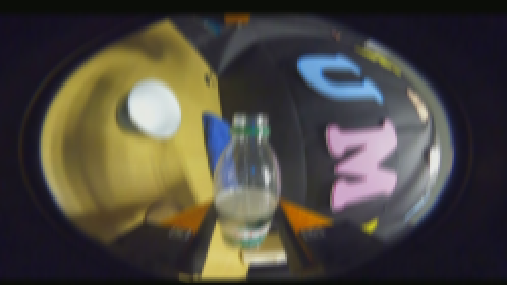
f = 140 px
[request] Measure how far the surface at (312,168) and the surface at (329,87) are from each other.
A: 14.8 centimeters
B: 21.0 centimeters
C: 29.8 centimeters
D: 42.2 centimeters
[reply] D: 42.2 centimeters
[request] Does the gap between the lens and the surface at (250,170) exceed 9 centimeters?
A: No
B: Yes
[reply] B: Yes
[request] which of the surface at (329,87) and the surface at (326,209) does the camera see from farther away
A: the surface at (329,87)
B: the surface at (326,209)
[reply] A: the surface at (329,87)
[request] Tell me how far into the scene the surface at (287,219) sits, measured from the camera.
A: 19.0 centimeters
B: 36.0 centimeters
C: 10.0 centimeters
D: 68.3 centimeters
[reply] C: 10.0 centimeters
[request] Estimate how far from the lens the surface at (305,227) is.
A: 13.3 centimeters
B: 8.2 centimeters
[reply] B: 8.2 centimeters
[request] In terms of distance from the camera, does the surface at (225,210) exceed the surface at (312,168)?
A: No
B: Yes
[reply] A: No
